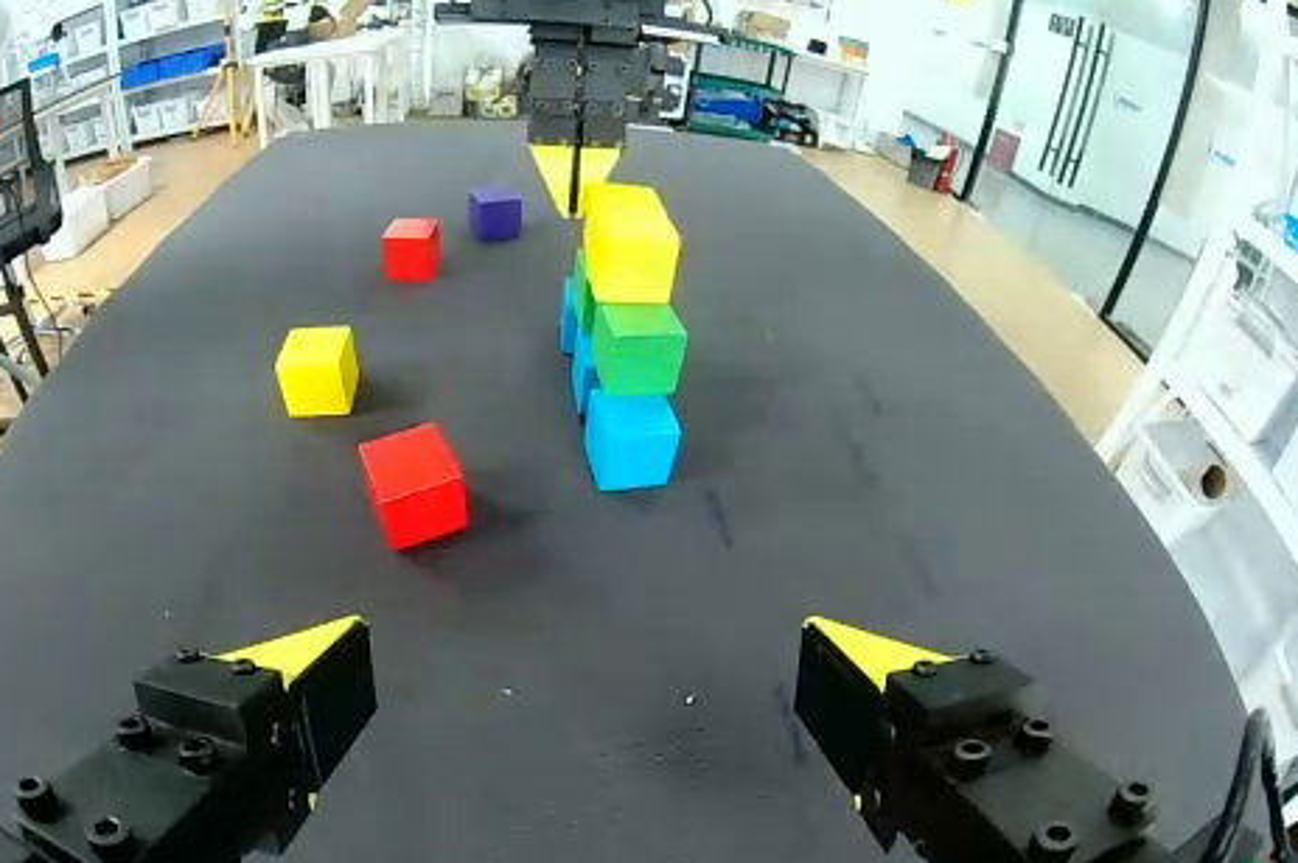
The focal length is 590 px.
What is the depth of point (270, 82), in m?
1.921
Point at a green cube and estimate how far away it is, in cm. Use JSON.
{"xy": [640, 340], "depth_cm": 21.9}
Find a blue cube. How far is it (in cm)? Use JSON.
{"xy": [629, 438], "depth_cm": 22.3}
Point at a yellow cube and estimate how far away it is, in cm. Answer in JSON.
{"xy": [318, 362], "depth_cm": 23.3}
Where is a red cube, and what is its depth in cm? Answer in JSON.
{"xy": [410, 466], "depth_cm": 19.6}
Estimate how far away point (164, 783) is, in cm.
4.4
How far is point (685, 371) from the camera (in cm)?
30.7
